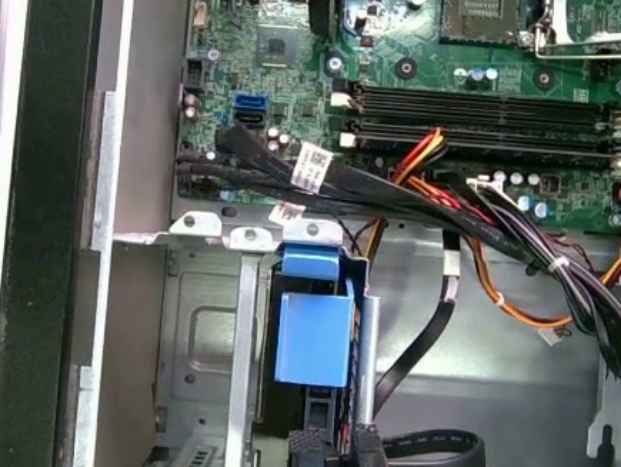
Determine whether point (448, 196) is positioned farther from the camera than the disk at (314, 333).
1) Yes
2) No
1) Yes

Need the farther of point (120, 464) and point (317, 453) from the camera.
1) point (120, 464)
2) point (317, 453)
1) point (120, 464)

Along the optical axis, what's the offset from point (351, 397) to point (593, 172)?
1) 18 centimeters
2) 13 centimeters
2) 13 centimeters

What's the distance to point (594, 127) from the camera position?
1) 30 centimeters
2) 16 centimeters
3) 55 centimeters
1) 30 centimeters

